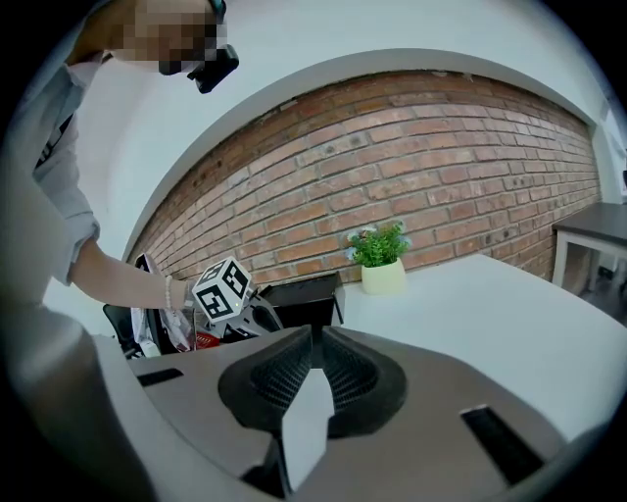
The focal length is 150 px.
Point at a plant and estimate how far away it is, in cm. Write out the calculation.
Position in the image: (375, 246)
Edge pixels: (377, 228), (380, 265)
Size in the image = sqrt((380 - 377)**2 + (265 - 228)**2) = 37 px
Physical size ~ 10.3 cm
Distance = focal length * physical size / size in the image = 150 * 10.3 / 37 = 41.8 cm
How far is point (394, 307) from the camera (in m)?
0.328
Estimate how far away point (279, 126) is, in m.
0.463
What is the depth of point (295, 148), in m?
0.468
